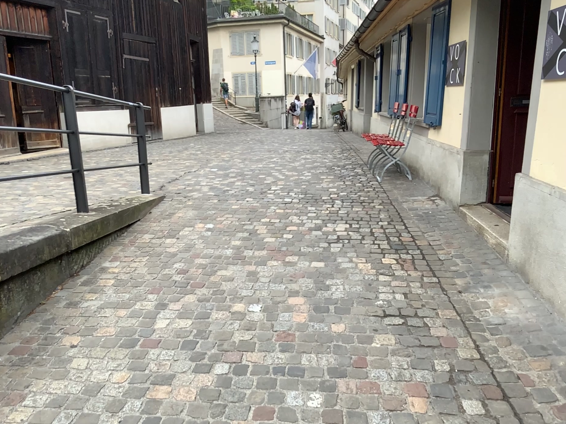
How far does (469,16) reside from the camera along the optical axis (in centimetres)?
420

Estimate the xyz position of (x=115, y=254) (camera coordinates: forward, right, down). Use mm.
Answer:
(3765, -1305, 330)

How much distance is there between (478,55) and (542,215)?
6.44 feet

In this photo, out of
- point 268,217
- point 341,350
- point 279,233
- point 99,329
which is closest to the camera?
point 341,350

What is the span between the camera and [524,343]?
2467mm

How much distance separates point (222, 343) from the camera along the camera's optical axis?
2.54m

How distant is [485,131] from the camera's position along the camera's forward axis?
14.3 feet

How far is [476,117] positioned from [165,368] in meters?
3.39

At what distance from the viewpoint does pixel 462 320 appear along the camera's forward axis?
272cm

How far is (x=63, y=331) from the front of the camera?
2.68 m

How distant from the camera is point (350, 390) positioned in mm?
2155

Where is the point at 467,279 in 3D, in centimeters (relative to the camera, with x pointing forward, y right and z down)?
(319, 120, 44)

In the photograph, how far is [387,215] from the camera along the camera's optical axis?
183 inches

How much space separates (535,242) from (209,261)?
217 centimetres

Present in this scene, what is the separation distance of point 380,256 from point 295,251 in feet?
2.11

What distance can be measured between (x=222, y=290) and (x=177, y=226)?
4.68 ft

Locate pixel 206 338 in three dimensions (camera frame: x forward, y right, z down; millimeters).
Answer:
(2587, -406, 677)

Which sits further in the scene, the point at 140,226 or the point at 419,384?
the point at 140,226

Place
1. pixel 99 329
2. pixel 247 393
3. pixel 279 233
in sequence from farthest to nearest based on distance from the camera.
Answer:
pixel 279 233 > pixel 99 329 > pixel 247 393

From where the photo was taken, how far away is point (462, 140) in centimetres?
435

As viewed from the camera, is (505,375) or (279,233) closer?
(505,375)

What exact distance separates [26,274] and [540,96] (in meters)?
3.18

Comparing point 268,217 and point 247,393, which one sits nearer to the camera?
point 247,393
